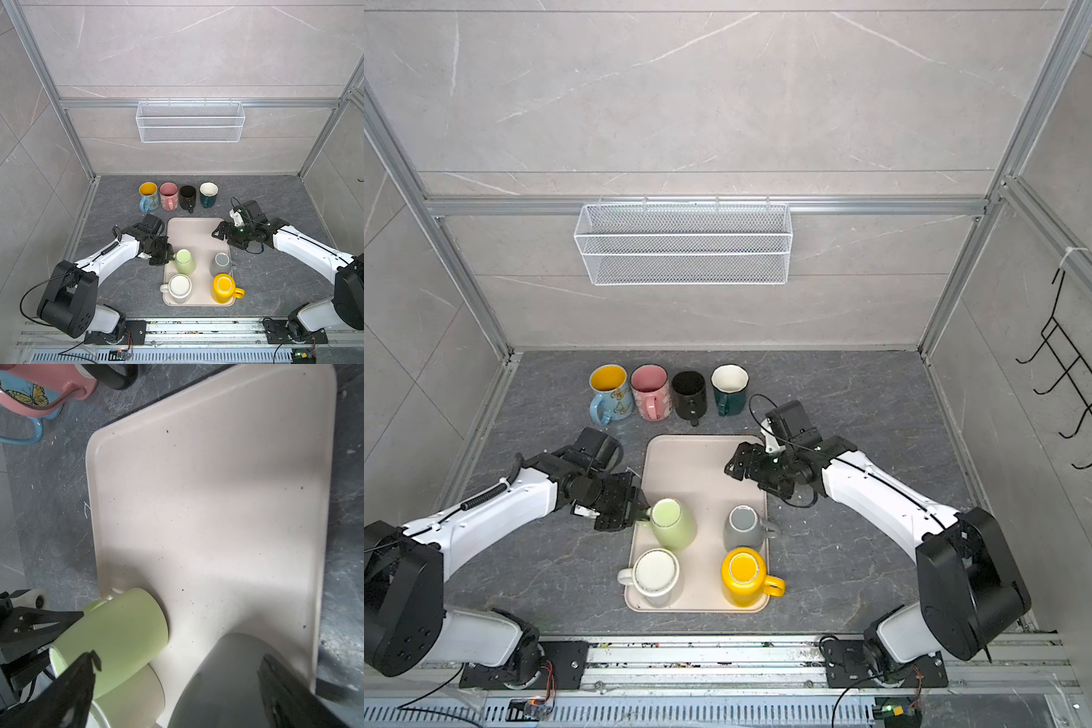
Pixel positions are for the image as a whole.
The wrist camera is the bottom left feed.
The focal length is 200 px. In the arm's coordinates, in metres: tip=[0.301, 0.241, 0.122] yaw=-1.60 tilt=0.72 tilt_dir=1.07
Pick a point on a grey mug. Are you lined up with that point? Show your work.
Grey mug: at (230, 679)
Spot straight below the gripper: (250, 590)
Error right in the image ≈ 0.005 m, ignoring height (the point only appears left of the landing spot because of the viewpoint)
Error up in the image ≈ -0.047 m
Image right, in the arm's axes = (cos(yaw), sin(yaw)) = (cos(-1.60), sin(-1.60)) = (-0.029, -1.000)
Image up, in the arm's axes = (-sin(yaw), cos(yaw)) = (1.000, -0.029)
Move = error right × image right + error up × image up = 0.005 × (-0.029, -1.000) + (-0.047) × (1.000, -0.029) = (-0.047, -0.004) m
New position = tip + move = (0.301, 0.241) + (-0.047, -0.004) = (0.254, 0.237) m
Length of the move = √((-0.047)² + (-0.004)²) = 0.047 m
Lined up (within 0.02 m)? 0.047 ≥ 0.02, so no
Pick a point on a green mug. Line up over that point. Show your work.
Green mug: at (113, 634)
Spot straight below the gripper: (250, 590)
Error right in the image ≈ -0.117 m
Error up in the image ≈ -0.054 m
Image right, in the arm's axes = (cos(yaw), sin(yaw)) = (cos(-1.60), sin(-1.60)) = (-0.029, -1.000)
Image up, in the arm's axes = (-sin(yaw), cos(yaw)) = (1.000, -0.029)
Move = error right × image right + error up × image up = -0.117 × (-0.029, -1.000) + (-0.054) × (1.000, -0.029) = (-0.051, 0.119) m
New position = tip + move = (0.301, 0.241) + (-0.051, 0.119) = (0.250, 0.360) m
Length of the move = √((-0.051)² + 0.119²) = 0.129 m
Lined up already (within 0.02 m)? 0.129 ≥ 0.02, so no
